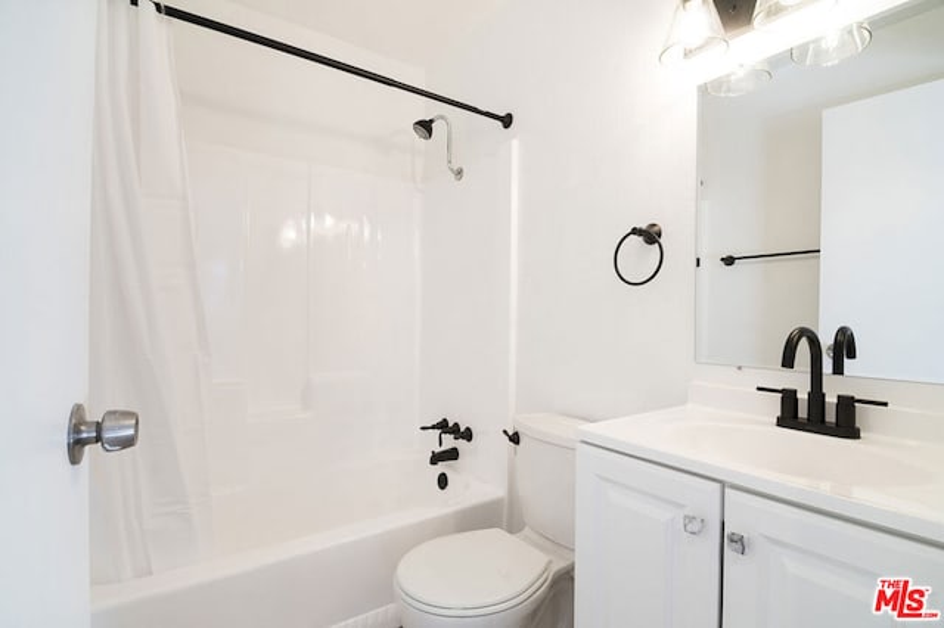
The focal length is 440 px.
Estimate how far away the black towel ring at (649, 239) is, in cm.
137.9
